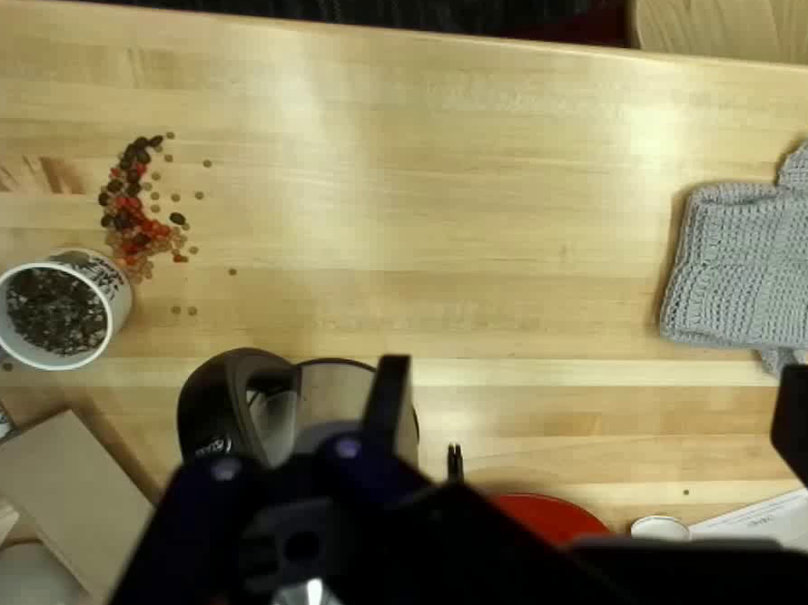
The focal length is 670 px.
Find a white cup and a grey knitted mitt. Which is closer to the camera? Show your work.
White cup: pixel (114, 288), depth: about 49.9 cm
Grey knitted mitt: pixel (781, 266), depth: about 57.9 cm
Depths: 49.9 < 57.9
Closer: white cup
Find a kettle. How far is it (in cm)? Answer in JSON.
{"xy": [335, 388], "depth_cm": 52.8}
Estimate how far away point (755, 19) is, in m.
0.85
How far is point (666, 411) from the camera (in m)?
0.64
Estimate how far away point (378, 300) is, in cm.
55.8
